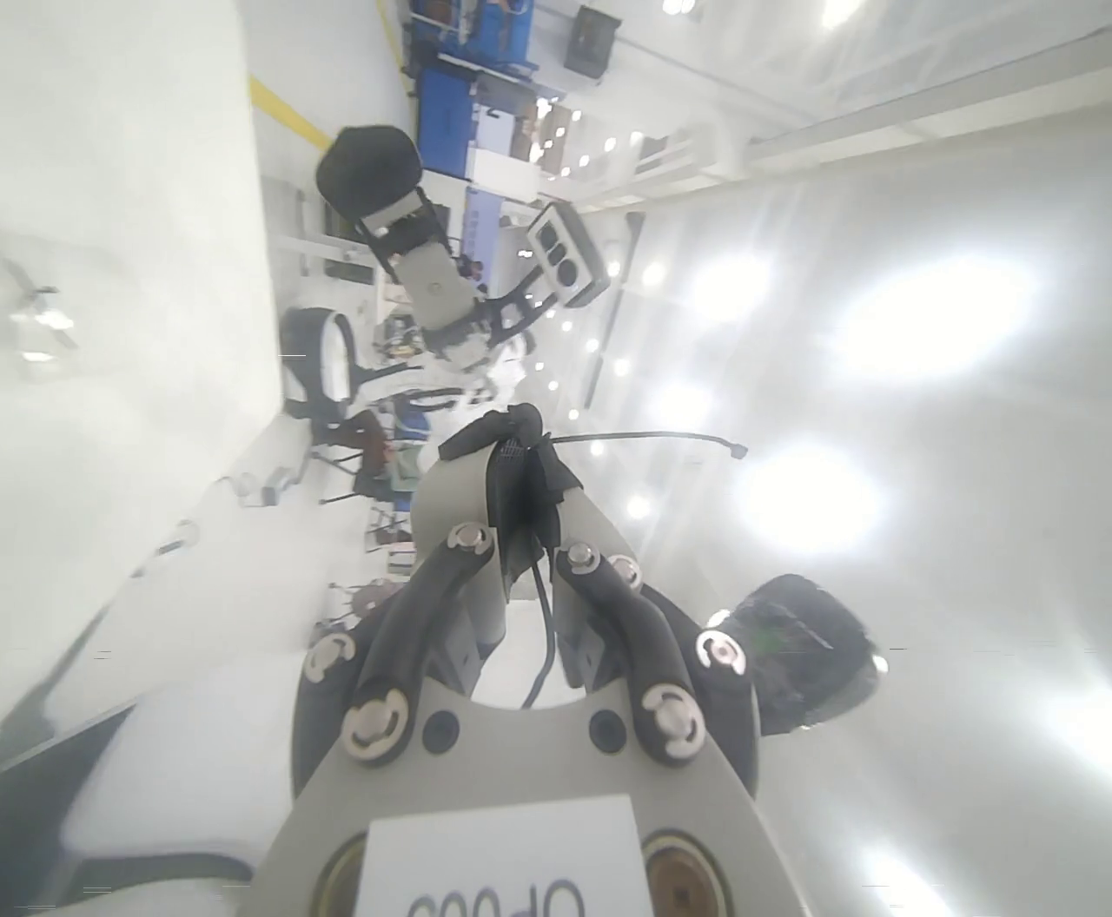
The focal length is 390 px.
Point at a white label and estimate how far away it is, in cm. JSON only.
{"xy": [569, 858], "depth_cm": 5.0}
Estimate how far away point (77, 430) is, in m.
0.337
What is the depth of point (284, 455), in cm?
251.6
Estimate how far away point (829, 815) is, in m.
3.840
